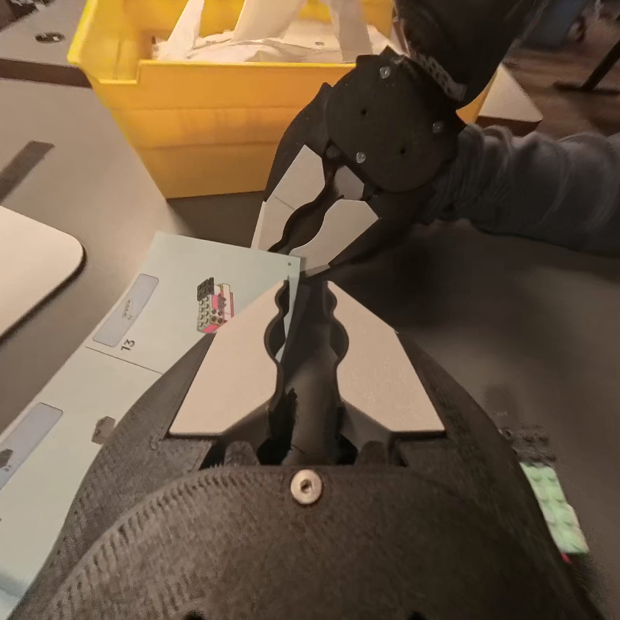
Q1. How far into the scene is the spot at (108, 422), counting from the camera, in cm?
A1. 14.5

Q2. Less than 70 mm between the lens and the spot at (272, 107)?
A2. Nope.

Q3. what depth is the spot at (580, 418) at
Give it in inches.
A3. 6.7

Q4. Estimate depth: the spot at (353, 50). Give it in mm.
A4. 233

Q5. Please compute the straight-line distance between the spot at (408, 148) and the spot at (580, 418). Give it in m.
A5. 0.203

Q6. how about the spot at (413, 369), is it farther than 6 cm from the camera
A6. Yep.

